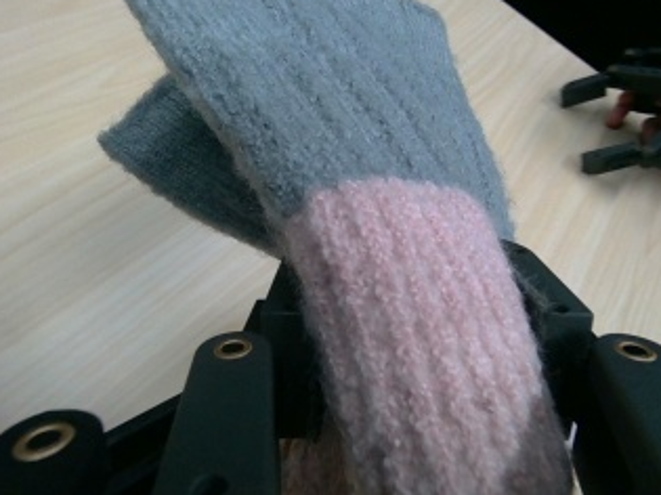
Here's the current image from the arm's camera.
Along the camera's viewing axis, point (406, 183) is 79 mm out.
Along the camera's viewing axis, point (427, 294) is 69 mm out.
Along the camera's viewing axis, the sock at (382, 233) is 73 mm out.
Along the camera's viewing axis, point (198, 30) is 83 mm out.
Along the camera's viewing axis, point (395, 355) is 65 mm out.
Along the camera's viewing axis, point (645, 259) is 343 mm out.
